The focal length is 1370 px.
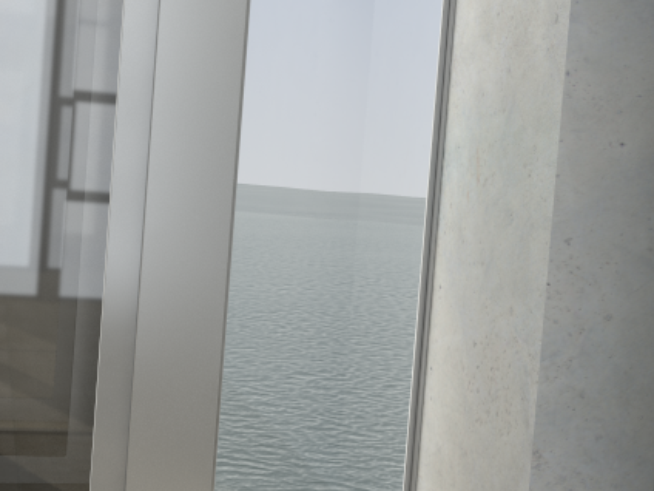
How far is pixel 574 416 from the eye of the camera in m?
3.45

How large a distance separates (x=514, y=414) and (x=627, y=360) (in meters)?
0.33

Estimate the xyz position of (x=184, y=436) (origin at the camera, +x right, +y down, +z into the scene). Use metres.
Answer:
(-0.42, 0.56, 4.05)

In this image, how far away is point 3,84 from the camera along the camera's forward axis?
3879mm

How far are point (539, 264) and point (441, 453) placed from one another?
883mm

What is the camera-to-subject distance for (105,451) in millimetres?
4019

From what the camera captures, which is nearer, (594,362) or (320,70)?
(594,362)

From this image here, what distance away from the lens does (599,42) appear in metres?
3.38

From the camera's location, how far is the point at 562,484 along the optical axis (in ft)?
11.3

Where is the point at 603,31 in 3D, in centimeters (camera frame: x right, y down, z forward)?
(69, -53, 338)

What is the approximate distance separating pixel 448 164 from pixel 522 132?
60cm

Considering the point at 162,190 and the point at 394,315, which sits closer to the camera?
the point at 162,190

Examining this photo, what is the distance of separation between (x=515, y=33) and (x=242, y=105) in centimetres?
89

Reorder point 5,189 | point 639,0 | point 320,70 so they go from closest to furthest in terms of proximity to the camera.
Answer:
point 639,0, point 5,189, point 320,70

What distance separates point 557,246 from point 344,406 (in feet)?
3.73

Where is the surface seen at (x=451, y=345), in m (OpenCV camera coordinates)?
(0.37, 0.30, 4.07)

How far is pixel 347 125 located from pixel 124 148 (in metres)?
0.70

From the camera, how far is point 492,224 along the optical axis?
3.79 m

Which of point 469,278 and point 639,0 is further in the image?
point 469,278

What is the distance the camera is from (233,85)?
3995mm

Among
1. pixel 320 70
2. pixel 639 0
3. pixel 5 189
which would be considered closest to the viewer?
pixel 639 0

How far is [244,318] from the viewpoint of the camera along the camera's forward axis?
4.18 m

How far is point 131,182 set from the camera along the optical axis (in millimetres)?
3969
